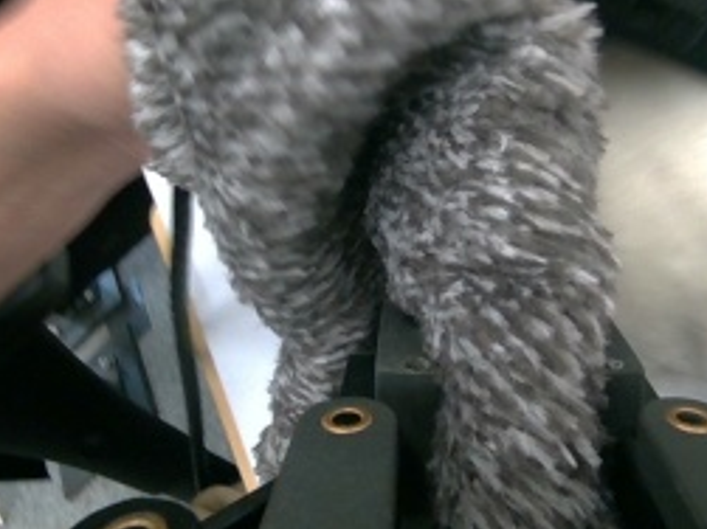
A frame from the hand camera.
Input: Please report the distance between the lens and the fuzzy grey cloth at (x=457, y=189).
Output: Approximately 8.0 cm.
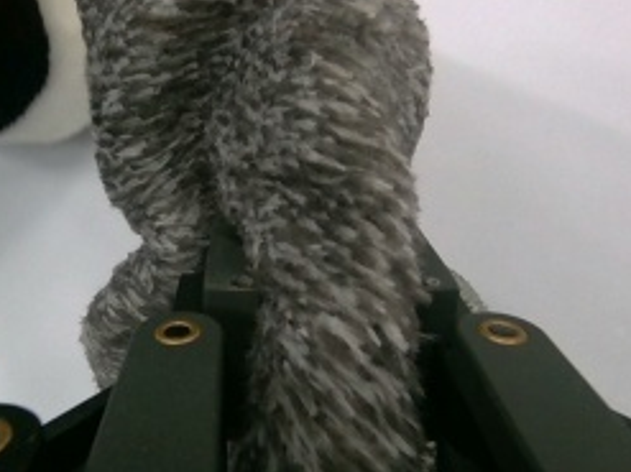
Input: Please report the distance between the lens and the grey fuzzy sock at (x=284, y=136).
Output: Approximately 8.2 cm.
